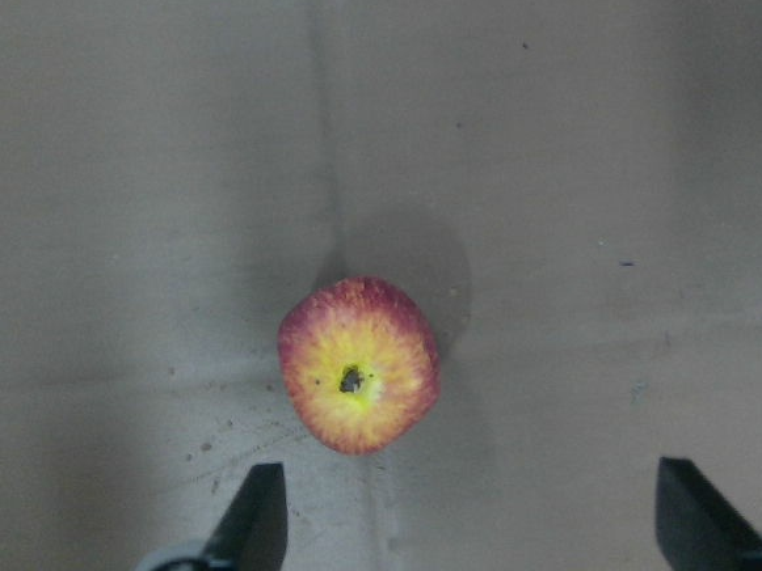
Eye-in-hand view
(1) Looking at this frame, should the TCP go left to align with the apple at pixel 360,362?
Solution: Yes
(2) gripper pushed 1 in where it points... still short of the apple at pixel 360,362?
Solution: Yes
